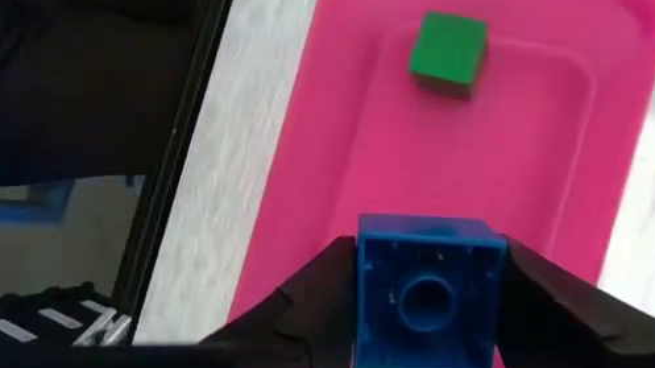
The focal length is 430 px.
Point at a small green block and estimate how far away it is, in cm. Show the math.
Position in the image: (447, 57)
Endpoints: (437, 90), (460, 16)
Span in the image = √((460 - 437)² + (90 - 16)²) = 77 px
Actual span ≈ 3.5 cm
Distance from the camera = focal length × actual span / span in the image = 430 × 3.5 / 77 = 19.5 cm
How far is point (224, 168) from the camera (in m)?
0.261
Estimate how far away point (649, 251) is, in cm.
19.8
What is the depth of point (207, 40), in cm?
26.7
